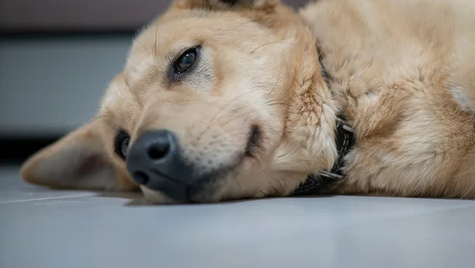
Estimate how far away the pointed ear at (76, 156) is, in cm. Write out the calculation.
Edge pixels: (20, 170), (124, 170)
True size ~ 7.2 cm
Apparent size = 124 - 20 = 104 px
Focal length ~ 1450 px
Distance = focal length * true size / apparent size = 1450 * 7.2 / 104 = 100.4 cm
